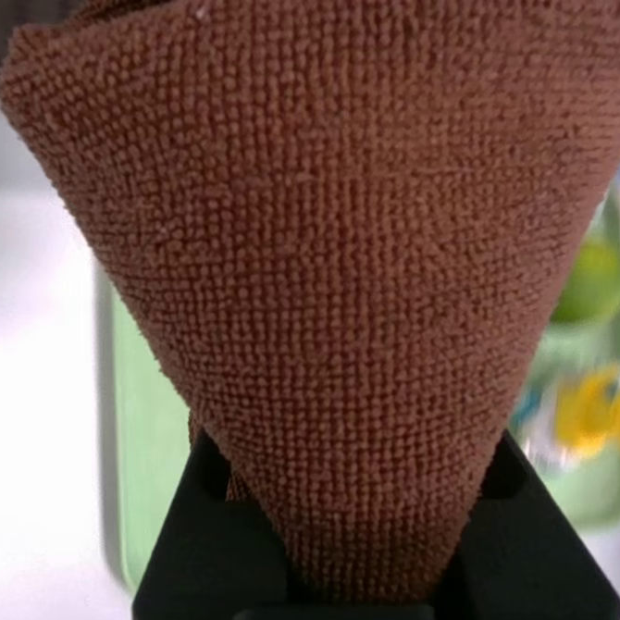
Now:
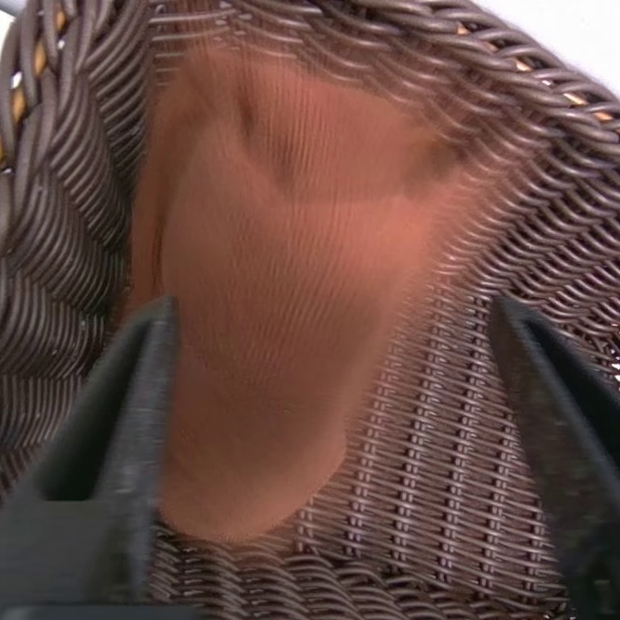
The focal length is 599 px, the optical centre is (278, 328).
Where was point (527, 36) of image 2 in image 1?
out of view
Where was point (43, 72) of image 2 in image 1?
out of view
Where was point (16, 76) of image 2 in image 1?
out of view
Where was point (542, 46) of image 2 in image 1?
out of view
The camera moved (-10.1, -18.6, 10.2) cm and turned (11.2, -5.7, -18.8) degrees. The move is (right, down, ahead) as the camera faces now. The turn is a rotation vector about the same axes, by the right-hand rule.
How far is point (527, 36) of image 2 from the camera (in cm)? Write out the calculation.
Match in image 1: out of view, so can't triangulate
Depth ≈ 16.9 cm
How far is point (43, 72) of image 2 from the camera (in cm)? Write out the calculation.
Match in image 1: out of view, so can't triangulate
Depth ≈ 12.9 cm
